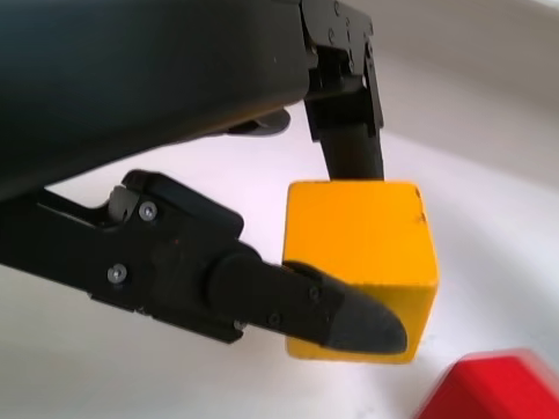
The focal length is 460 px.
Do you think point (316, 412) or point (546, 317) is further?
point (546, 317)

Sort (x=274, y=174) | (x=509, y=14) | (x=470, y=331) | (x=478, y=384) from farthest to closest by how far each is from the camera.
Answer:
(x=509, y=14) > (x=274, y=174) > (x=470, y=331) > (x=478, y=384)

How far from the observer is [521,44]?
54.5cm

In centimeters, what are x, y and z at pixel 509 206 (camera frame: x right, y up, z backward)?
(23.4, 0.3, -46.4)

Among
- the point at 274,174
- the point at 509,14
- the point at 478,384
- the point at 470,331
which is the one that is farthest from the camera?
the point at 509,14

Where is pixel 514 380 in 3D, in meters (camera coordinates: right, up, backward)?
(0.093, -0.068, -0.182)

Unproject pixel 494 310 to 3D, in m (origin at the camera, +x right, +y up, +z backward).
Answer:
(0.143, -0.067, -0.306)

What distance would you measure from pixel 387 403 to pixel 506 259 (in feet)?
0.69

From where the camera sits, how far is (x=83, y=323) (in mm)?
195

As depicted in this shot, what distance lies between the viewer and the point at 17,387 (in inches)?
6.36

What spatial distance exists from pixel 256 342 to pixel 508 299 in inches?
7.92

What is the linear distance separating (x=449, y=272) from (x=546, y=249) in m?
0.14

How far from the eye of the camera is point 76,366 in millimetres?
177

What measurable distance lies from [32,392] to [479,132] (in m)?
0.57

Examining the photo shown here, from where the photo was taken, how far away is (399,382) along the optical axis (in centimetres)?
22.5

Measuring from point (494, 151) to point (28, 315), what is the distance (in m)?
0.57

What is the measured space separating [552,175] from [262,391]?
0.56m

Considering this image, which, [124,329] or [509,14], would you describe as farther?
[509,14]

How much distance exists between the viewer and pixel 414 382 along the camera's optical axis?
228 millimetres

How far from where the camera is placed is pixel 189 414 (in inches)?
6.97

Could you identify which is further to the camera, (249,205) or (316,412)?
(249,205)

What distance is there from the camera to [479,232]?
39.4 cm

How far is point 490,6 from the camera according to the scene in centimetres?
52.7
